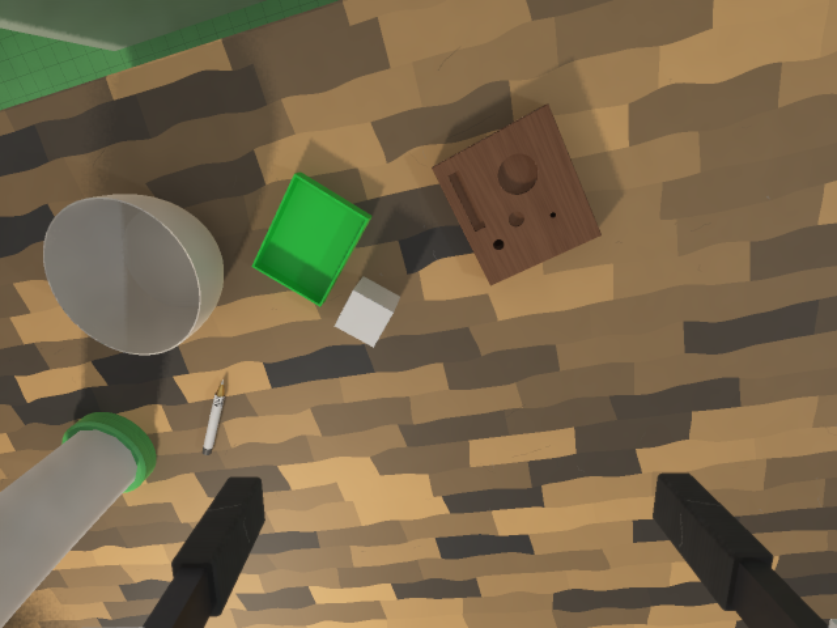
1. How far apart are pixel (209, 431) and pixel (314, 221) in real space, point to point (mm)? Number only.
239
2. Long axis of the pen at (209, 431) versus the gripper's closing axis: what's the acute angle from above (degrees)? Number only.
70
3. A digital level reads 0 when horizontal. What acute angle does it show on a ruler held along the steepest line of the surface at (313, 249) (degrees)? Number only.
0
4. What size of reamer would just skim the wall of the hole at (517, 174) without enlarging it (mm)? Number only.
28
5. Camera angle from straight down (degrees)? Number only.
23
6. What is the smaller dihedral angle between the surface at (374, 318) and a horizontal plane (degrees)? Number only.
0
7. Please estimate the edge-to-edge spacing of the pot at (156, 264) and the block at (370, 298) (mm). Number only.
94
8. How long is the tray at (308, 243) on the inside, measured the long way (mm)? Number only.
82
